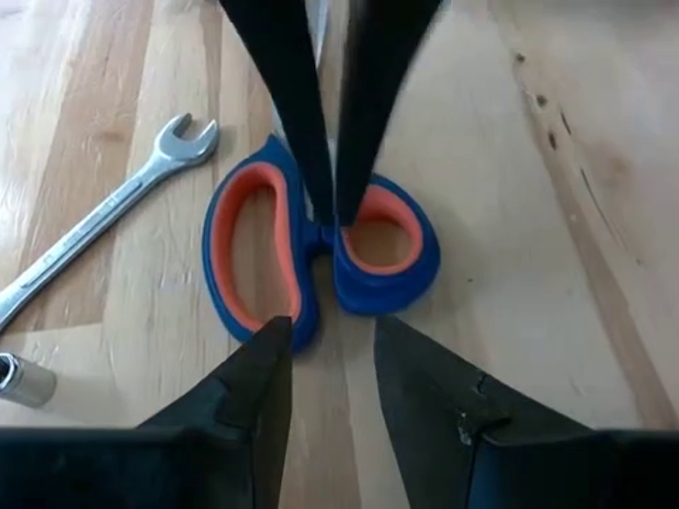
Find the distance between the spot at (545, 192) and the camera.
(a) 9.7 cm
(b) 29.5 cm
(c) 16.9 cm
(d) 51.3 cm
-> c
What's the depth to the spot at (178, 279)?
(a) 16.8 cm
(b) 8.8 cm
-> a
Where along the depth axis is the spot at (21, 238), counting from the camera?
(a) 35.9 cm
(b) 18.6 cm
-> b
